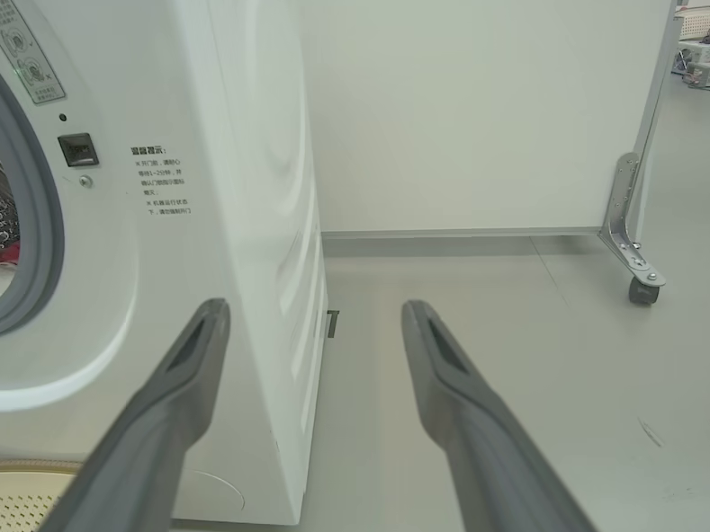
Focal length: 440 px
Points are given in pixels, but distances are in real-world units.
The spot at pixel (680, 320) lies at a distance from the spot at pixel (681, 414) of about 23.4 cm.
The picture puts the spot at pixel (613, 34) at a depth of 80.2 cm.
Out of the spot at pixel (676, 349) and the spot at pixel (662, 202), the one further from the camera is the spot at pixel (662, 202).
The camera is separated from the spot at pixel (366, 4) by 77.9 cm.
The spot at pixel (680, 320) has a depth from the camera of 82.5 cm.
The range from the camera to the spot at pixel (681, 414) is 65.0 cm.
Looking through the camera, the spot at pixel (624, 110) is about 86.4 cm away.
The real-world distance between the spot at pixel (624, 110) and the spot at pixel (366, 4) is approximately 49.4 cm.
